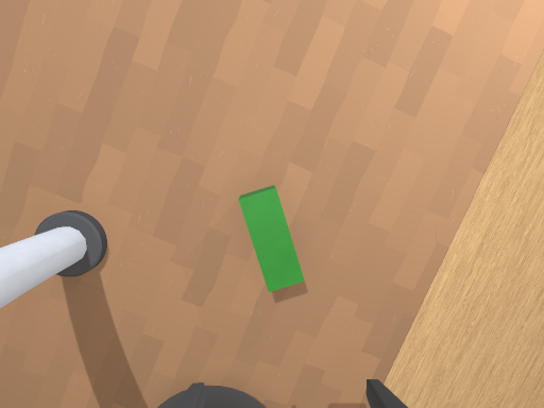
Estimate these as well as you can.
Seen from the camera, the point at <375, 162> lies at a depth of 0.477 meters.
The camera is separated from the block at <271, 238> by 0.429 meters.
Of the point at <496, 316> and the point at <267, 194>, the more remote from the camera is the point at <496, 316>.
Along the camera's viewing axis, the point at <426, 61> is 0.462 meters out.
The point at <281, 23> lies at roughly 0.448 meters from the camera.
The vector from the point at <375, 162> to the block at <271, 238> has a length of 0.186 meters.
